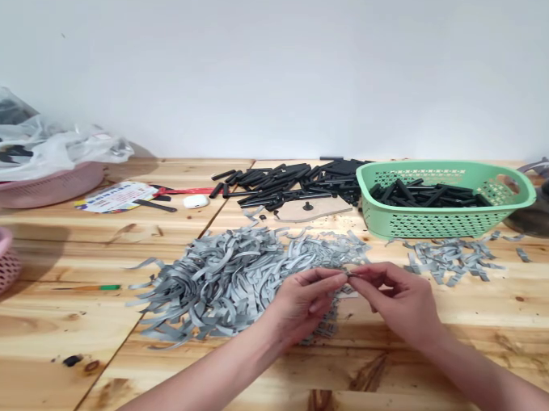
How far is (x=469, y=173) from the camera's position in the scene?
0.458 m

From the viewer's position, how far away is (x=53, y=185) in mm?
680

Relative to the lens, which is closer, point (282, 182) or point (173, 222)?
point (173, 222)

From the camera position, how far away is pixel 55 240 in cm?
58.1

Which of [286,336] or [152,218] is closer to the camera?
[286,336]

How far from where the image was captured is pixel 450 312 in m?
0.293

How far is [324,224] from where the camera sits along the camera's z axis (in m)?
0.500

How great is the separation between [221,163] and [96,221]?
366 mm

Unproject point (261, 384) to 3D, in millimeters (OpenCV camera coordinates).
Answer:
(-15, 266, 265)

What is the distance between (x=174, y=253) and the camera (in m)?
0.483

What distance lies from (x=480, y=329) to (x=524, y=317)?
0.071 m

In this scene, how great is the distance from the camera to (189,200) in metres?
0.635

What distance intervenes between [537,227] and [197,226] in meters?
0.658

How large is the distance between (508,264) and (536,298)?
0.249ft

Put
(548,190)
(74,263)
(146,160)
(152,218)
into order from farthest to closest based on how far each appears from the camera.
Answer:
(146,160), (152,218), (74,263), (548,190)

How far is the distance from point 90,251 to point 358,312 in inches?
19.75

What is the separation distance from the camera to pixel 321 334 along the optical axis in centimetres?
29.9

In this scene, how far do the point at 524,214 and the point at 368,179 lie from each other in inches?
12.09

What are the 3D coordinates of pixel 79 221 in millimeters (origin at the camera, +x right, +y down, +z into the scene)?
(-409, 51, 633)

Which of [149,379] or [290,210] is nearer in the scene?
[149,379]

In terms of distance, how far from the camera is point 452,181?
0.474m

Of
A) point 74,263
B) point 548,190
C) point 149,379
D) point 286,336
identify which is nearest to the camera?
point 286,336

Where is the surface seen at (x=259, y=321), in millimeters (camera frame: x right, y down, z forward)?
(-16, 167, 264)
